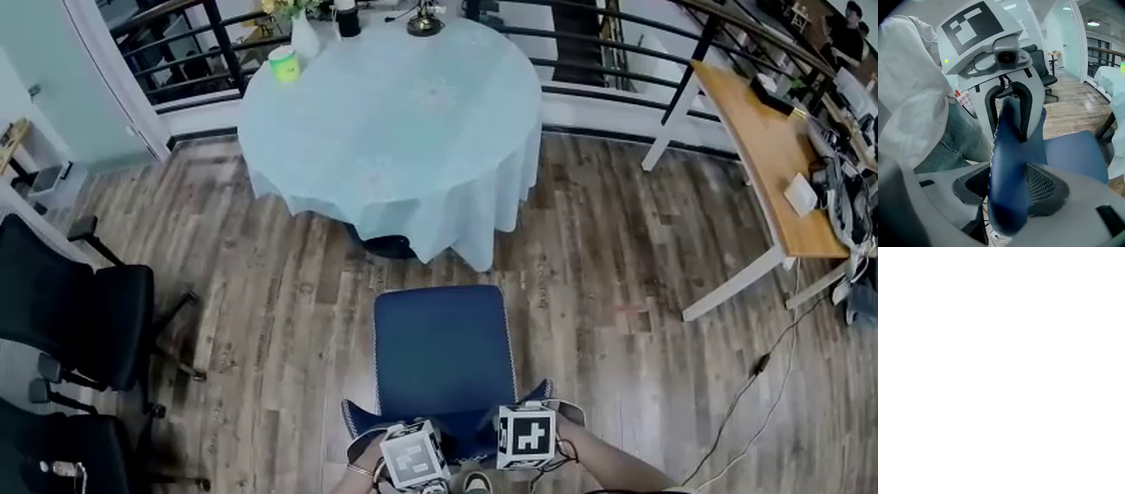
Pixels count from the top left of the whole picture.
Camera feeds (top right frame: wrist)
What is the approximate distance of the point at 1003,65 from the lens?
0.252 feet

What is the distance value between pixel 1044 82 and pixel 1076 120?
75.4 centimetres

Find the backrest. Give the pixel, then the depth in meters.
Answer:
[1013,135], 0.112 meters

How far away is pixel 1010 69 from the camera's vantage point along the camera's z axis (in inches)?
3.19

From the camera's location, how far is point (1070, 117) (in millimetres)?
795

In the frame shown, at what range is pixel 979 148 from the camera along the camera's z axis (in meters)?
0.334

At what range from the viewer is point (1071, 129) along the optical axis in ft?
2.275

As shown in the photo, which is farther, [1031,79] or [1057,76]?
[1057,76]

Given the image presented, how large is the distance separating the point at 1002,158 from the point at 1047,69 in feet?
5.783

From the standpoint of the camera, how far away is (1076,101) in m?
0.893

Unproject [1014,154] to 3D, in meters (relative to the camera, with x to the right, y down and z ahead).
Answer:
(0.019, 0.049, 0.107)

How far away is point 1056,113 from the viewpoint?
3.206 ft

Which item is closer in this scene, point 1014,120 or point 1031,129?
point 1031,129

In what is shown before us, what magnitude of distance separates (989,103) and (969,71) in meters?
0.050

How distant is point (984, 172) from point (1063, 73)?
131.62 inches

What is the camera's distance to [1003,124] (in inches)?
4.40

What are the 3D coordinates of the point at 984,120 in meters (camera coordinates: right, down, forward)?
(-0.025, -0.004, 0.108)

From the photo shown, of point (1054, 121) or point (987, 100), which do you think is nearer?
point (987, 100)
